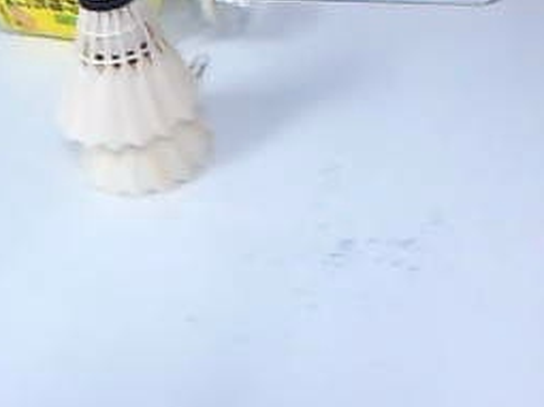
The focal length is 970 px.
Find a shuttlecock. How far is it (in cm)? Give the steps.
Position in the image: (131, 103)
Endpoints: (63, 100), (167, 45)
Size in the image = √((167 − 63)² + (100 − 45)²) = 118 px
Physical size ≈ 5.2 cm
Depth = focal length × physical size / size in the image = 970 × 5.2 / 118 = 42.7 cm
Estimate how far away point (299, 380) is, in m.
0.34
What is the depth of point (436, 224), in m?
0.39
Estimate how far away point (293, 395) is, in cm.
33.4
